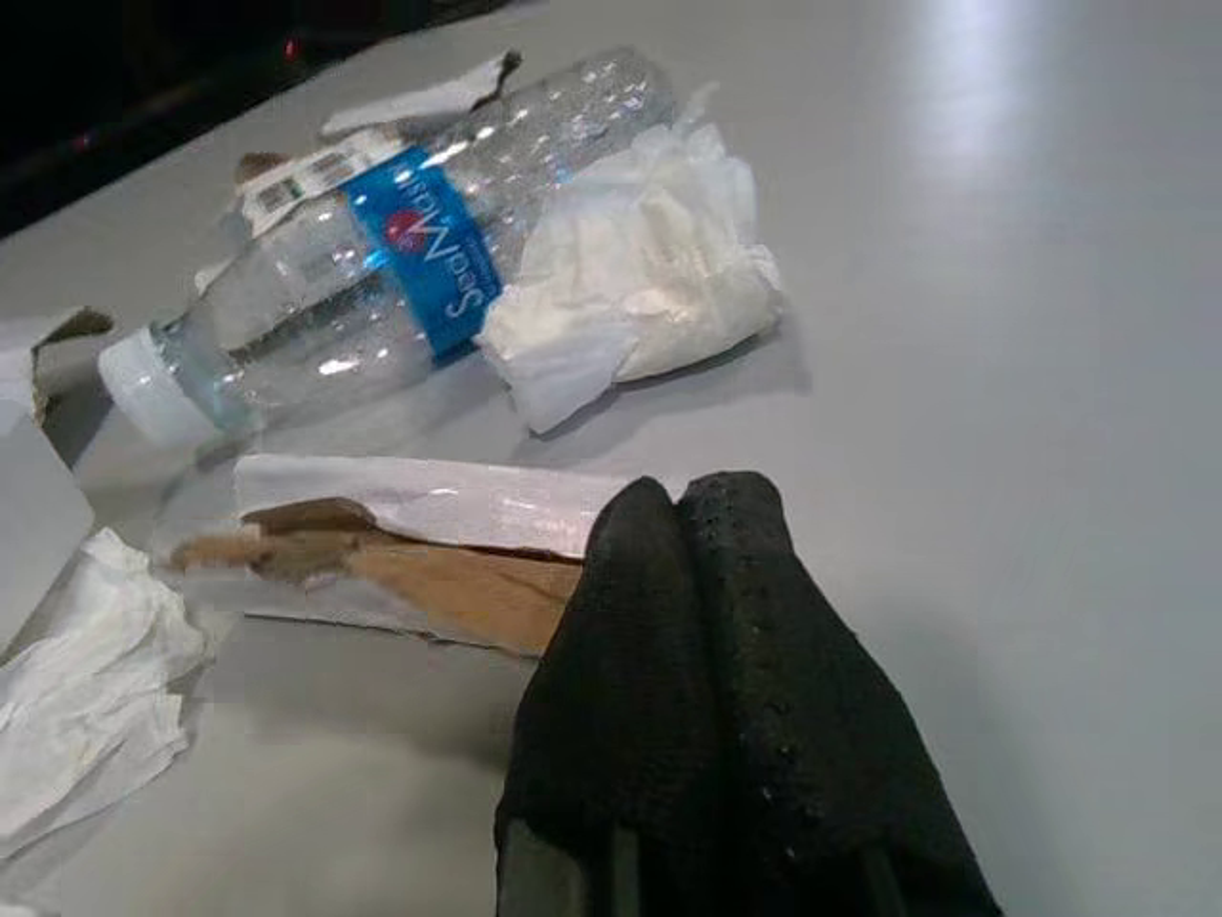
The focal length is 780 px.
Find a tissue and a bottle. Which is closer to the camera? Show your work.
Tissue: at (646, 276), depth ≈ 16.3 cm
Bottle: at (337, 310), depth ≈ 19.7 cm
Depths: 16.3 < 19.7
Closer to the camera: tissue
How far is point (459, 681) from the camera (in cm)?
12.2
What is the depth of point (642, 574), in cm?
7.3
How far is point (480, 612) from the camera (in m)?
0.125
